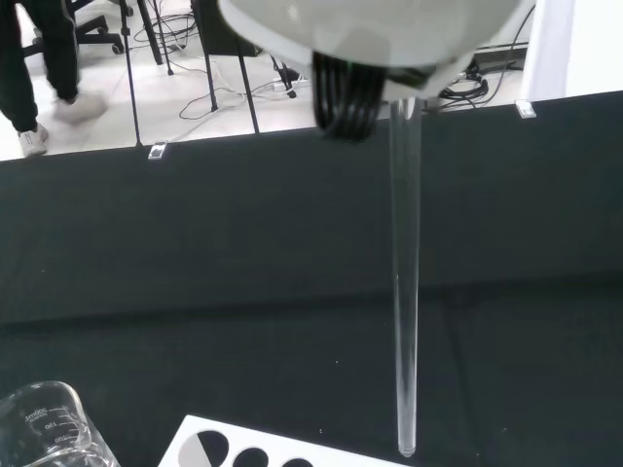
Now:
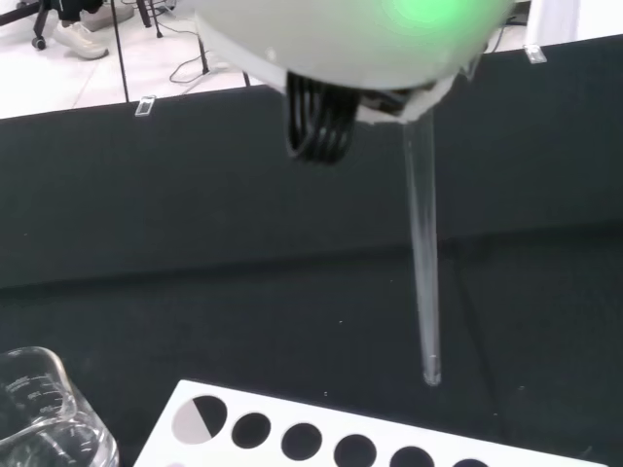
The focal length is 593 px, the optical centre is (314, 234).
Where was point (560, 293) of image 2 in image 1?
[541, 340]
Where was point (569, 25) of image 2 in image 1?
[565, 76]
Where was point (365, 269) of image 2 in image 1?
[361, 312]
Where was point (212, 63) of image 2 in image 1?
[221, 101]
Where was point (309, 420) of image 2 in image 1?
[303, 456]
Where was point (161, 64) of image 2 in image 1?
[171, 101]
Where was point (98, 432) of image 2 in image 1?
[108, 462]
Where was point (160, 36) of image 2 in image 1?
[171, 73]
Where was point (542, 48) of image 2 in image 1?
[532, 103]
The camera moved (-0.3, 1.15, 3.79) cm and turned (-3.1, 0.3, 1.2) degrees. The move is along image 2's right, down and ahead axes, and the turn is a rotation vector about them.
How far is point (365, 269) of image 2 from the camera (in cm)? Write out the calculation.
Match in image 1: (361, 312)
Lens distortion: small
With the camera's turn undone = (361, 312) rotated by (3.1, -0.3, -1.2) degrees = (359, 279)
Parallax in y = 279 - 269 = 10 px
Pixels from centre = 279 - 234 = 45 px
Depth = (focal length · move down - pixels from centre · move ahead) / parallax = (593 · 1.15 - 45 · 3.79) / 10 = (681.95 - 170.55) / 10 = 511.4 / 10 = 51.1 cm
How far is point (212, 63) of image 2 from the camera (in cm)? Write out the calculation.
Match in image 1: (221, 101)
Lens distortion: small
With the camera's turn undone = (221, 101) rotated by (3.1, -0.3, -1.2) degrees = (213, 69)
Parallax in y = 69 - 63 = 6 px, too small to triangulate
Estimated depth ≈ 255.7 cm
